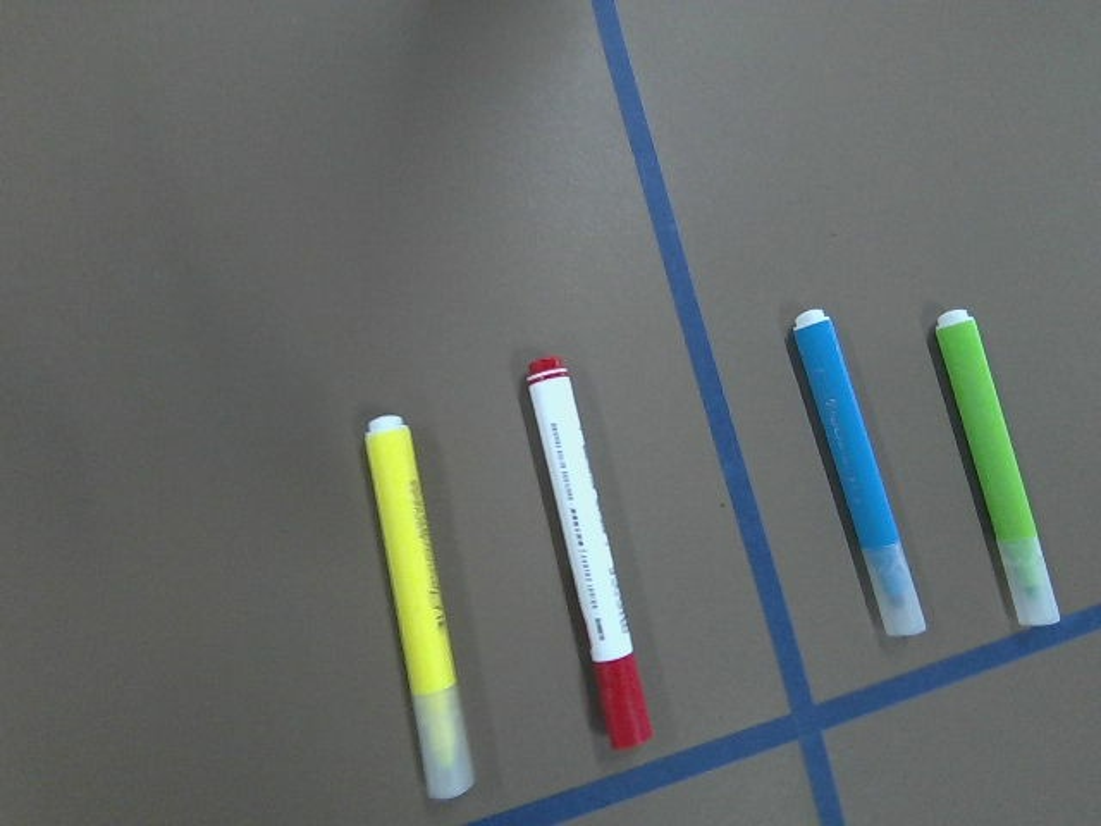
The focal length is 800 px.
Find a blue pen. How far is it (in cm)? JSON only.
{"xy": [816, 339], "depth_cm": 32.0}
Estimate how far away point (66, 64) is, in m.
0.295
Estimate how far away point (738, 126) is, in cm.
34.1
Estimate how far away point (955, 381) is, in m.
0.334
